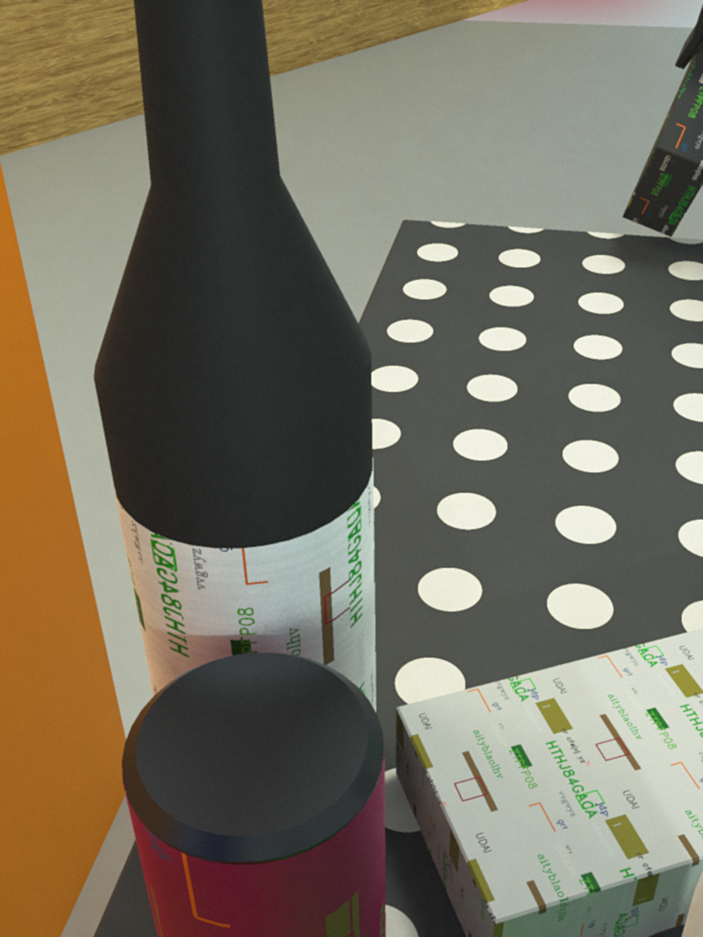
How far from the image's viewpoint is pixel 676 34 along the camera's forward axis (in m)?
3.951

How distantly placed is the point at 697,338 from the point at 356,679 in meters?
0.418

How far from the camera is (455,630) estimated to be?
47.6 cm

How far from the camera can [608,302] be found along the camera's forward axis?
0.716 metres

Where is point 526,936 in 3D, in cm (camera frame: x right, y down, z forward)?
(5.4, 14.3, 33.5)

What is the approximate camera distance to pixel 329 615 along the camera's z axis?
319 mm

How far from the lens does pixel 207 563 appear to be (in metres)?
0.296

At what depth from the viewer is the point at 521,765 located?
0.370 metres

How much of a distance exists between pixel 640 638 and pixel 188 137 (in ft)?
1.019

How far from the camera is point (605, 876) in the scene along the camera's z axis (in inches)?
13.22

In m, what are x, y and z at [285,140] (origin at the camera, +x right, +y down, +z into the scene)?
(-0.191, -0.945, 3.152)

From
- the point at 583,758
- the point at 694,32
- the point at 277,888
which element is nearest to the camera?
the point at 277,888

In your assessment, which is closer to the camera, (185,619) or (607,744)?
(185,619)

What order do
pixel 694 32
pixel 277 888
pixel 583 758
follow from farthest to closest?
pixel 694 32 > pixel 583 758 > pixel 277 888

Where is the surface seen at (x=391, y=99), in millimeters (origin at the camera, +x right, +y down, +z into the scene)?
(125, -1157, 3430)

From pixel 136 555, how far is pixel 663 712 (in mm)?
197

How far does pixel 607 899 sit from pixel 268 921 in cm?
12.4

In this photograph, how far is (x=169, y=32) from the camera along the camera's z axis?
0.237 meters

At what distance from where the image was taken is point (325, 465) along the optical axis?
28.8 centimetres

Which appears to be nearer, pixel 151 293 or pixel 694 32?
pixel 151 293

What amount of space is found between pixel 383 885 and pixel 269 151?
0.649ft

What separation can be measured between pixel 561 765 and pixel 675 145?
46.7cm
